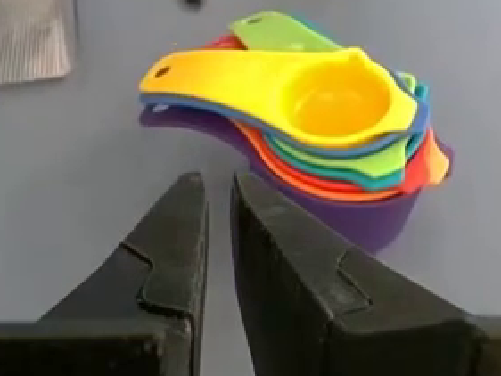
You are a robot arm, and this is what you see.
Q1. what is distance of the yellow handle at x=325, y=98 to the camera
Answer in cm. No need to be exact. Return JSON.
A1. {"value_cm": 27}

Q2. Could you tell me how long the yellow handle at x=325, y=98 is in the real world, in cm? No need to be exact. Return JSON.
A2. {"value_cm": 10}

